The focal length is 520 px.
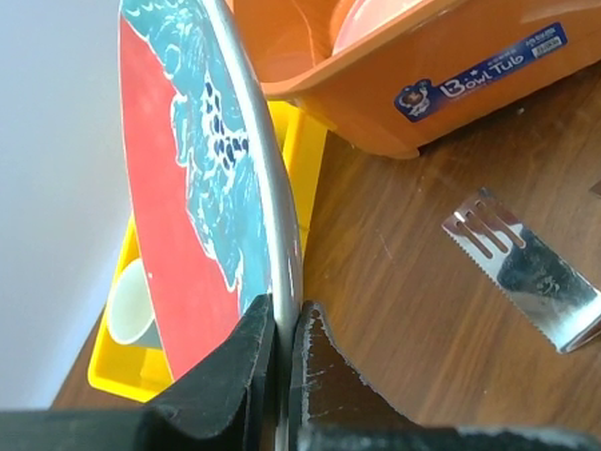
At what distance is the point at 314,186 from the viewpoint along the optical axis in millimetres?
525

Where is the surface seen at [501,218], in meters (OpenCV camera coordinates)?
(0.157, -0.006, 0.400)

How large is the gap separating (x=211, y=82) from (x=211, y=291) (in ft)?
0.31

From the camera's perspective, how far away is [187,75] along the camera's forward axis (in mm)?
218

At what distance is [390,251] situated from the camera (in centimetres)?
45.6

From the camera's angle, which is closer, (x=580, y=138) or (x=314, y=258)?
(x=580, y=138)

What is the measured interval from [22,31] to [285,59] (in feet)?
1.07

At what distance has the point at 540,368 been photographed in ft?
1.14

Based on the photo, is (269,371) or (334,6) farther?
(334,6)

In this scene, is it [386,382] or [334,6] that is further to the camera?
[334,6]

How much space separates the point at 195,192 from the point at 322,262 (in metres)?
0.27

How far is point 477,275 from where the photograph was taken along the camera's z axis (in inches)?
15.67

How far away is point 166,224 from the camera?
0.903 feet

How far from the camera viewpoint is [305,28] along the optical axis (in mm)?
518

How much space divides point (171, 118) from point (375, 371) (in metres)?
0.28

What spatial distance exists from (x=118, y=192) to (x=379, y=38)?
50.4cm

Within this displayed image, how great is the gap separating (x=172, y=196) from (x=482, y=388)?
0.26 meters

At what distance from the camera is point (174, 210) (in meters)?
0.27

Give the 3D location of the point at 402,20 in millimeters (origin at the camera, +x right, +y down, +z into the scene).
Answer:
(60, -121, 304)

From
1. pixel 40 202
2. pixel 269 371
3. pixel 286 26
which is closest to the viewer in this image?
pixel 269 371

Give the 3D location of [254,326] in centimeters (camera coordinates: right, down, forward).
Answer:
(-1.0, 2.2, 11.6)

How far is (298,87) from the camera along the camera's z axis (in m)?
0.34

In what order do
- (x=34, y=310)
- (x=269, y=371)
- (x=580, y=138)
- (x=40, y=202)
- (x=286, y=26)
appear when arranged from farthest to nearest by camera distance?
1. (x=34, y=310)
2. (x=40, y=202)
3. (x=286, y=26)
4. (x=580, y=138)
5. (x=269, y=371)
